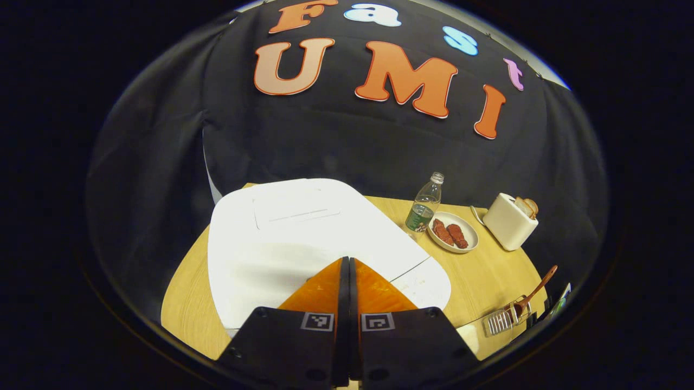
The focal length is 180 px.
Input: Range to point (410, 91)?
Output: 46.7 centimetres
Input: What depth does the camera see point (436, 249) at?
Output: 41.8 centimetres
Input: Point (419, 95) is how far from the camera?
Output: 47.4 centimetres
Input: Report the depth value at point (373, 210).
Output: 24.1 centimetres
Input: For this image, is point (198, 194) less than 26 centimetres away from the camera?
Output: no
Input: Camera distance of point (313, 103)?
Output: 51.4 centimetres
